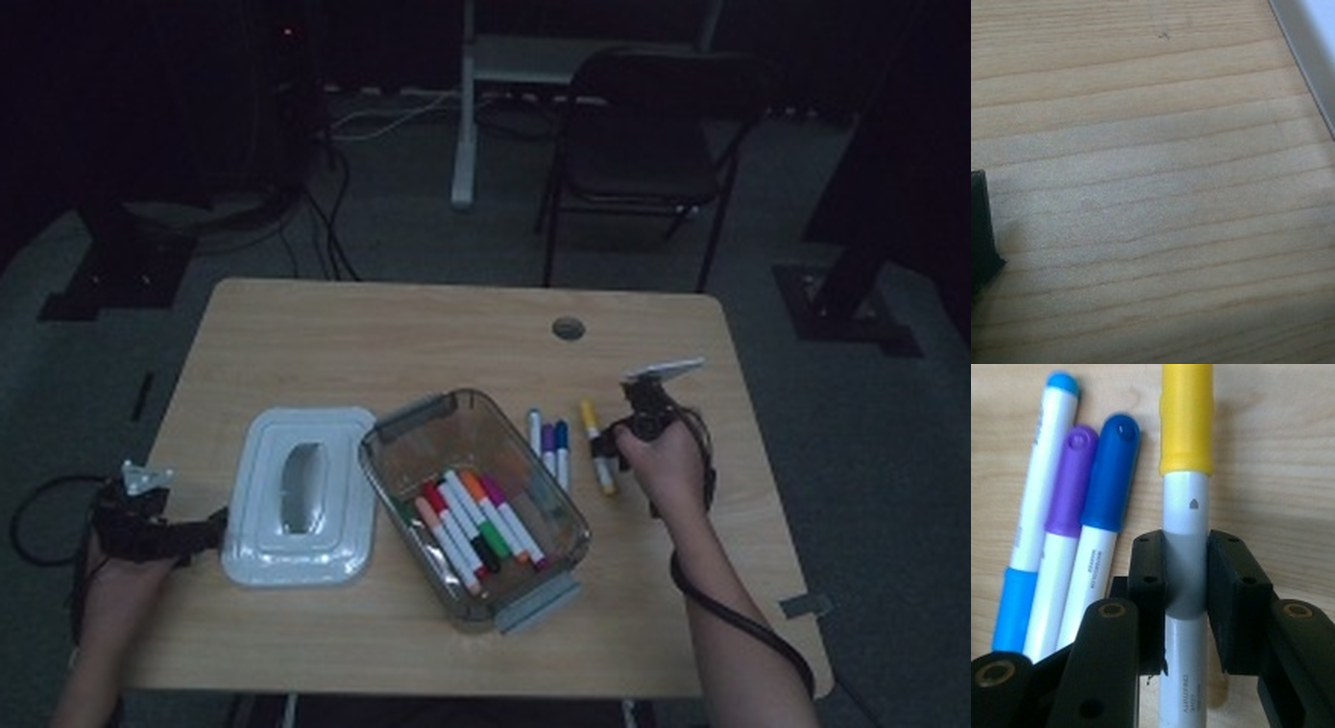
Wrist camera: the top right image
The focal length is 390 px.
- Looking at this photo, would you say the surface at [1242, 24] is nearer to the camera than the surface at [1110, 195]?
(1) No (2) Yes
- (1)
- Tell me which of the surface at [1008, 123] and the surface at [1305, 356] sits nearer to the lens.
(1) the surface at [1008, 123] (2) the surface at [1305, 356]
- (2)
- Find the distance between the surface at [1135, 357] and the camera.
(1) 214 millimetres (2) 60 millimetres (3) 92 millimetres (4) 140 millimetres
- (3)
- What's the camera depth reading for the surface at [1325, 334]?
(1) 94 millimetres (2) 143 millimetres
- (1)
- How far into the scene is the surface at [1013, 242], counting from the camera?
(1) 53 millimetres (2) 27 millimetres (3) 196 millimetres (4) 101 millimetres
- (4)
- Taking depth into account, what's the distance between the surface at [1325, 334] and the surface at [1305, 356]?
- 7 millimetres
